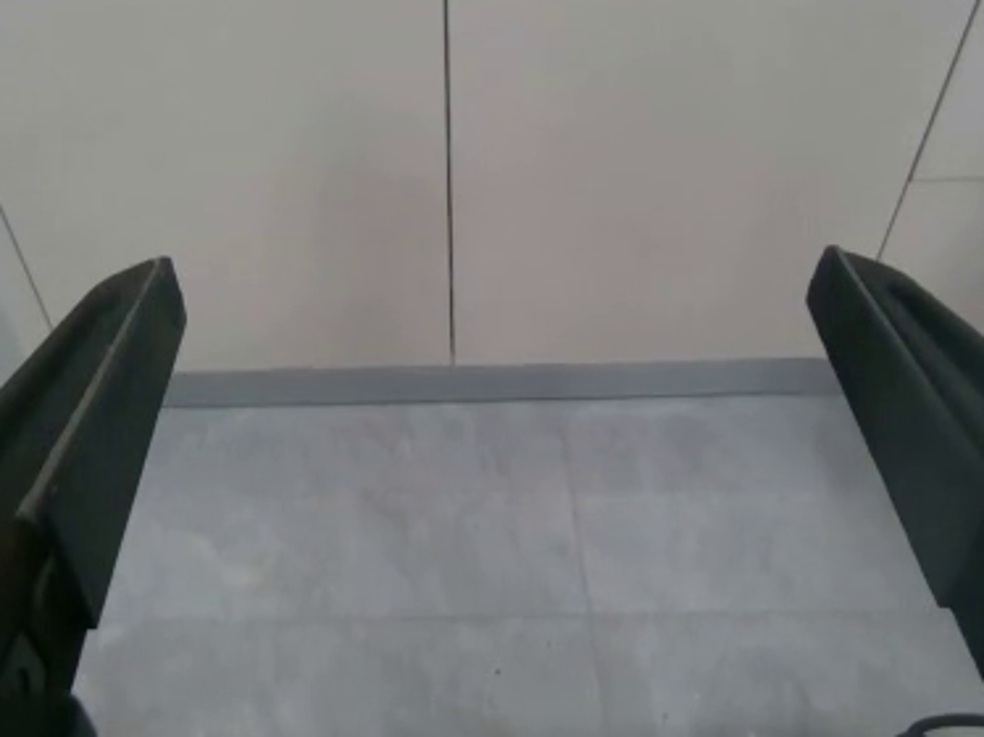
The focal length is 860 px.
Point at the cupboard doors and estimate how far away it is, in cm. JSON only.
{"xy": [653, 75], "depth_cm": 68.8}
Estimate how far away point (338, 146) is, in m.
0.73
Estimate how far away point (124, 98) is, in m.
0.69
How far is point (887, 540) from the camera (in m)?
0.87
